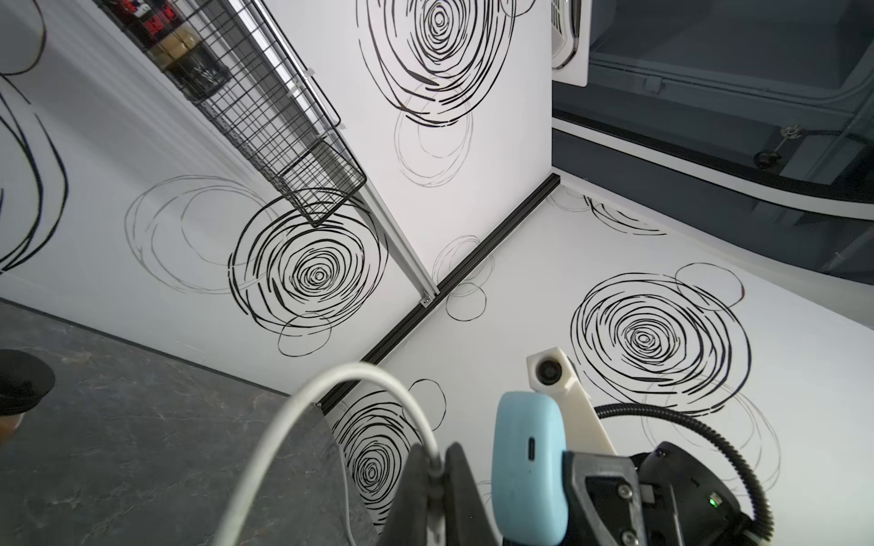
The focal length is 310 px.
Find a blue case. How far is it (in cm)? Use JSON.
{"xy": [529, 503], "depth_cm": 12.5}
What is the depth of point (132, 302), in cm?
45.5
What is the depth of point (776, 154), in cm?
160.0
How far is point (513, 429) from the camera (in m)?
0.139
